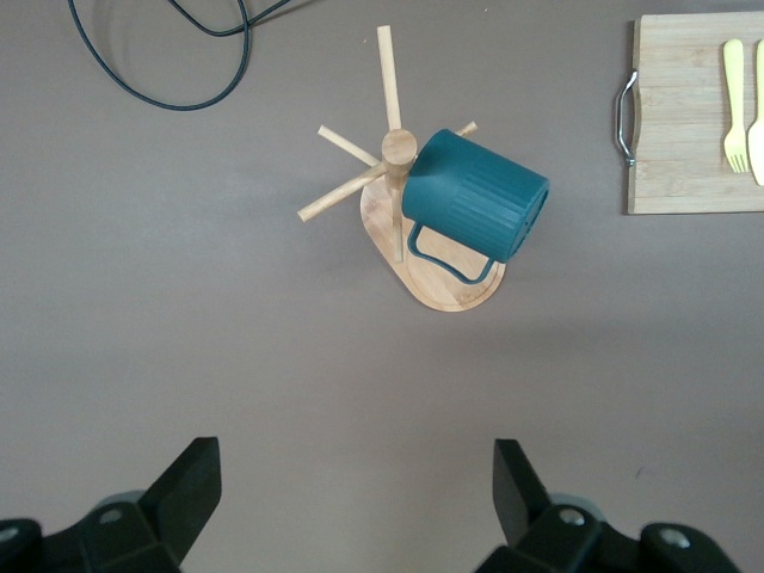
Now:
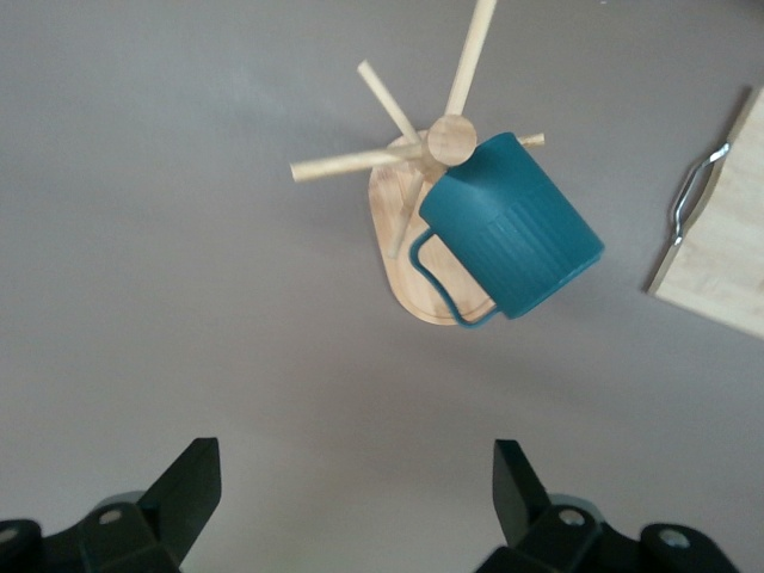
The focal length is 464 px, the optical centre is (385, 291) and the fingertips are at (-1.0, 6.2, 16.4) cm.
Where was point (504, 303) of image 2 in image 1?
[493, 251]
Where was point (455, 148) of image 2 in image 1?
[403, 151]
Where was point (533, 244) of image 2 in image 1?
[491, 197]
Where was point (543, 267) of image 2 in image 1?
[506, 210]
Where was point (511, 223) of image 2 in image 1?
[469, 190]
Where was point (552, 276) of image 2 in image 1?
[514, 214]
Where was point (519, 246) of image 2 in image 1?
[482, 203]
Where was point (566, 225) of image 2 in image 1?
[510, 175]
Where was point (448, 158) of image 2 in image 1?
[401, 159]
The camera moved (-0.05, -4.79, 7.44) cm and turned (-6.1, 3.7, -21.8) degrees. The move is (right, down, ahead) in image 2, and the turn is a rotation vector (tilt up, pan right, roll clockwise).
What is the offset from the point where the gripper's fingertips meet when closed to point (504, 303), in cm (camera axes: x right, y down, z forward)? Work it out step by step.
Same point in image 1: (493, 251)
Lens distortion: small
Corrected for the turn = (493, 251) rotated by (6.1, -3.7, 21.8) degrees = (480, 240)
Shift in y = 240 − 303 = -63 px
Pixels from centre = 240 − 291 = -51 px
Depth = (focal length × move down − pixels from centre × move ahead) / shift = (464 × (-4.79) − (-51) × 7.44) / (-63) = (-2222.56 − (-379.44)) / (-63) = -1843.12 / (-63) = 29.3 cm
Right of the camera = (x − centre x) × depth / focal length = (504 − 385) × 29.3 / 464 = 7.5 cm
Down from the camera = (y − centre y) × depth / focal length = (303 − 291) × 29.3 / 464 = 0.8 cm
From the fingertips = (right, down, depth) − fingertips = (7.5, 0.8, 29.3) − (-1.0, 6.2, 16.4) = (8.5, -5.4, 12.9) cm
Is that point where the fingertips would close? no
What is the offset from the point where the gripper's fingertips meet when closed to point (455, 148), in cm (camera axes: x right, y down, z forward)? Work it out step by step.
Same point in image 1: (403, 151)
Lens distortion: small
Corrected for the turn = (403, 151) rotated by (6.1, -3.7, 21.8) degrees = (436, 109)
Shift in y = 109 − 148 = -39 px
Pixels from centre = 109 − 291 = -182 px
Depth = (focal length × move down − pixels from centre × move ahead) / shift = (464 × (-4.79) − (-182) × 7.44) / (-39) = (-2222.56 − (-1354.08)) / (-39) = -868.48 / (-39) = 22.3 cm
Right of the camera = (x − centre x) × depth / focal length = (455 − 385) × 22.3 / 464 = 3.4 cm
Down from the camera = (y − centre y) × depth / focal length = (148 − 291) × 22.3 / 464 = -6.9 cm
From the fingertips = (right, down, depth) − fingertips = (3.4, -6.9, 22.3) − (-1.0, 6.2, 16.4) = (4.4, -13.1, 5.9) cm
Is that point where the fingertips would close? no
